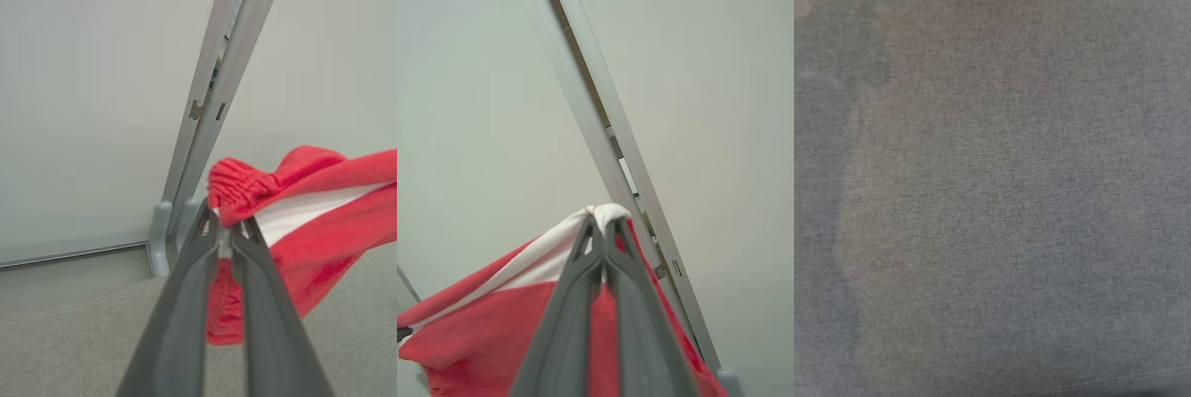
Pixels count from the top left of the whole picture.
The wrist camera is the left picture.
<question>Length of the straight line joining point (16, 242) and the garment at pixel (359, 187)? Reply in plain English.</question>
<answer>That's roughly 26.2 in.</answer>
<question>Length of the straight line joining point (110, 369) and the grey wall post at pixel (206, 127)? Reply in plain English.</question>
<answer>That's roughly 15.1 in.</answer>
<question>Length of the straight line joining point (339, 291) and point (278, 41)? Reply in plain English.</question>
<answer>That's roughly 16.3 in.</answer>
